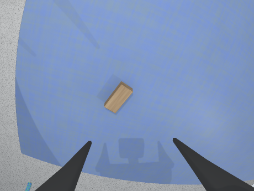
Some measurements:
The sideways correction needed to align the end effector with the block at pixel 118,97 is 15 millimetres left.
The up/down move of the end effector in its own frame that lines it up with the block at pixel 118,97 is 35 millimetres up.
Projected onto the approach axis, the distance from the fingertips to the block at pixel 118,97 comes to 62 millimetres.
